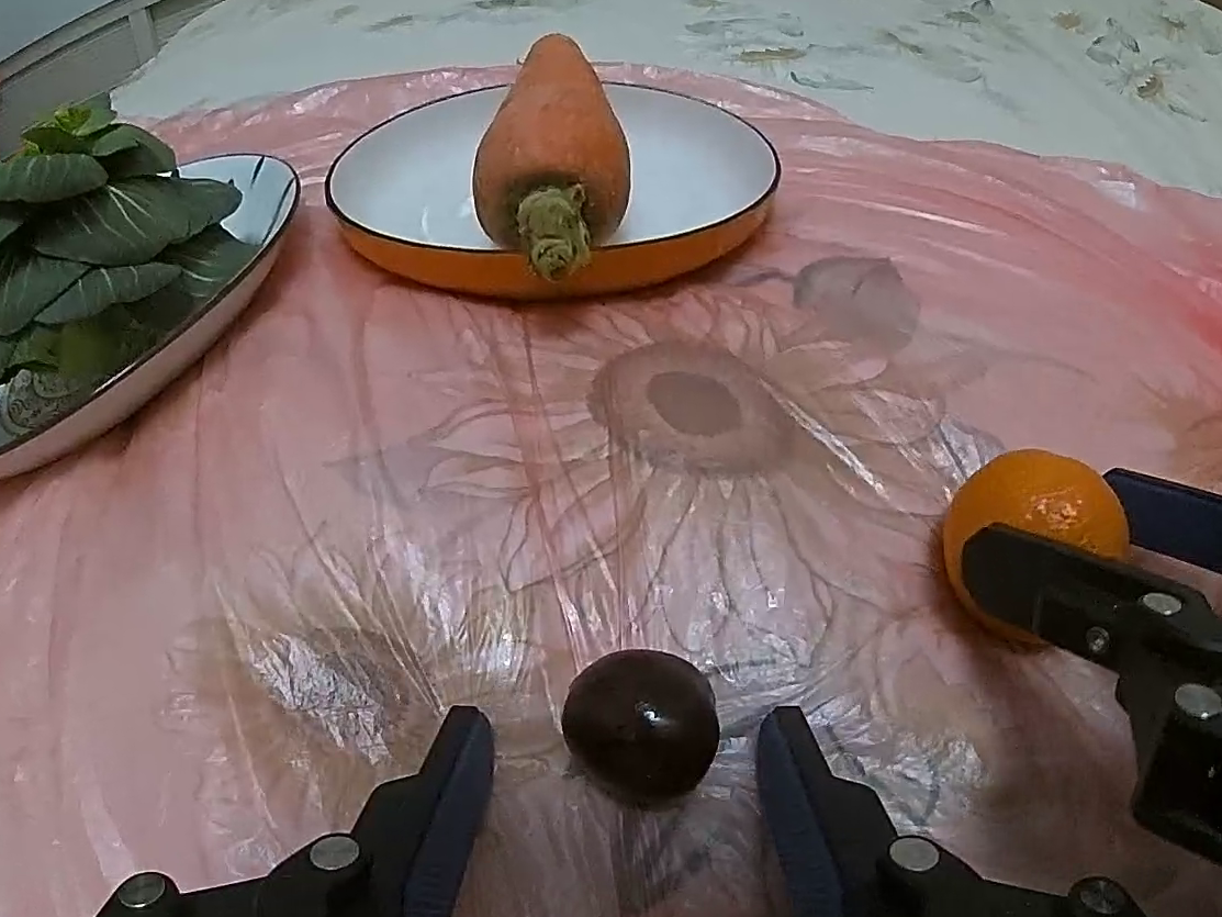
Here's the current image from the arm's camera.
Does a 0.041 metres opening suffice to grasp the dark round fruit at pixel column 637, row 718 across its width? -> yes
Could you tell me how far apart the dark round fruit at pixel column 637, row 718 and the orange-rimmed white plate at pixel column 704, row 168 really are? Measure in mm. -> approximately 215 millimetres
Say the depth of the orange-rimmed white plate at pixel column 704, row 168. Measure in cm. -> approximately 22.9 centimetres
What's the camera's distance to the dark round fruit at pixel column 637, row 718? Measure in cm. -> approximately 10.6 centimetres
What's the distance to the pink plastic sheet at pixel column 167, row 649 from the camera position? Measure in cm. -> approximately 11.6 centimetres
